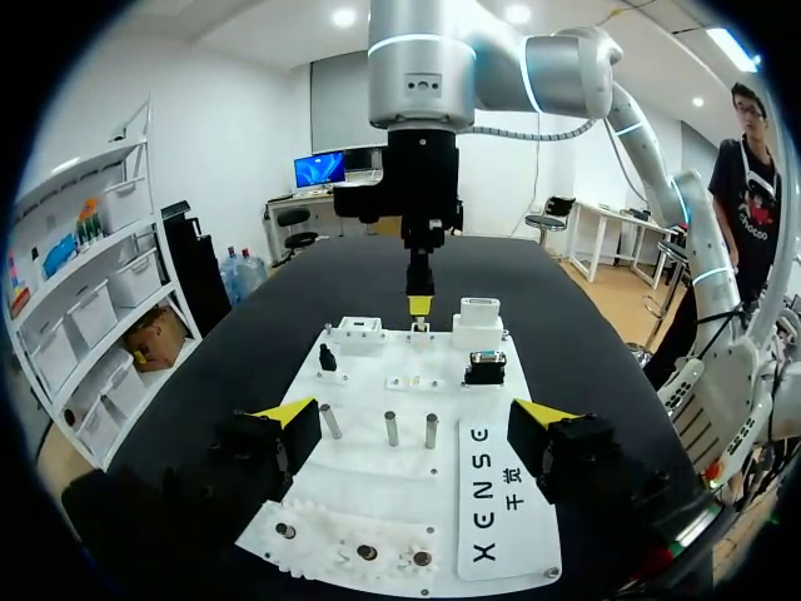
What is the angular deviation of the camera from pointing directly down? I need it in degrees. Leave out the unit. 62
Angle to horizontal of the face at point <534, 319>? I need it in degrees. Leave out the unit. 0
